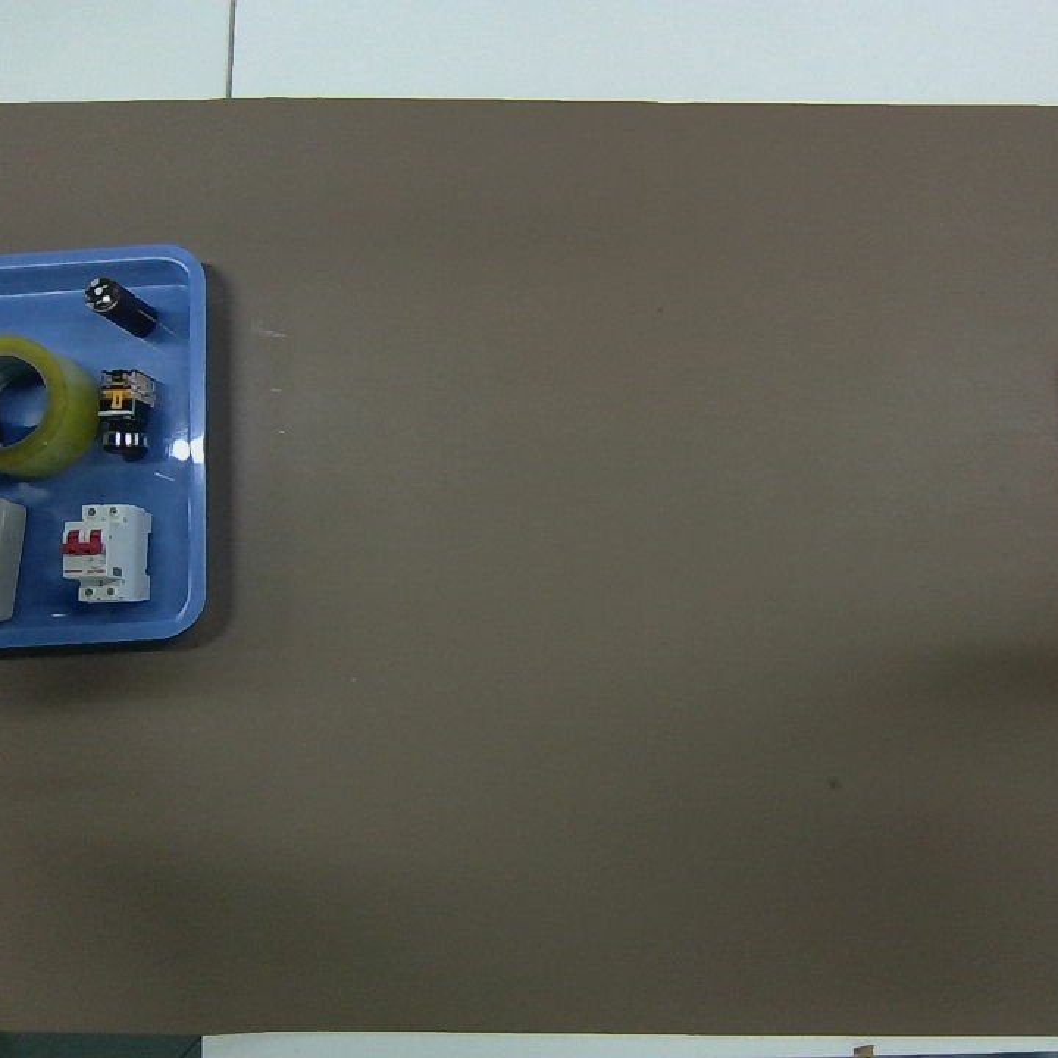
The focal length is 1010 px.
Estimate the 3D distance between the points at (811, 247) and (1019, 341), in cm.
19.8
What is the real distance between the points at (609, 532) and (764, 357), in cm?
20.3
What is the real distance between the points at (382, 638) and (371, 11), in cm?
56.7
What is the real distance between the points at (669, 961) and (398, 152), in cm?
72.9
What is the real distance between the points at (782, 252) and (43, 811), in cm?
77.7
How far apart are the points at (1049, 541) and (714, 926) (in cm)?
42.5
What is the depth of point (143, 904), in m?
0.814
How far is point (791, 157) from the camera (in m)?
0.891
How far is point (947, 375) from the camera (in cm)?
87.5
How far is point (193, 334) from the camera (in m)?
0.850
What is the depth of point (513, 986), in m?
0.816
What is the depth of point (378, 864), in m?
0.827
